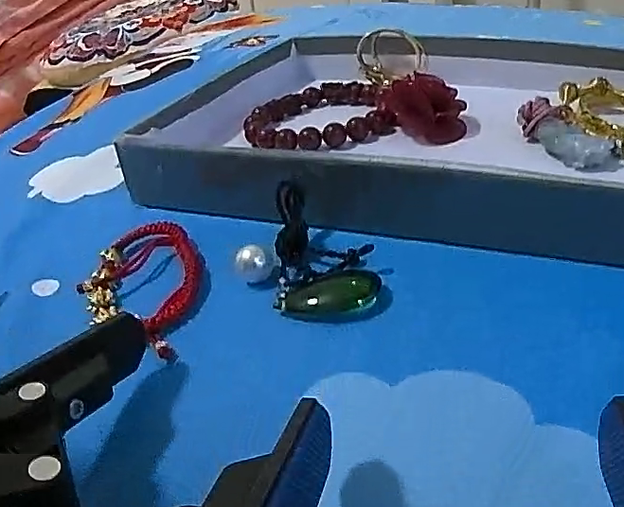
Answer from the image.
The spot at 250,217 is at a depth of 23.8 centimetres.
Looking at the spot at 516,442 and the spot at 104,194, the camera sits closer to the spot at 516,442.
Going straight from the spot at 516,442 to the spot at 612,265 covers 8.0 centimetres.
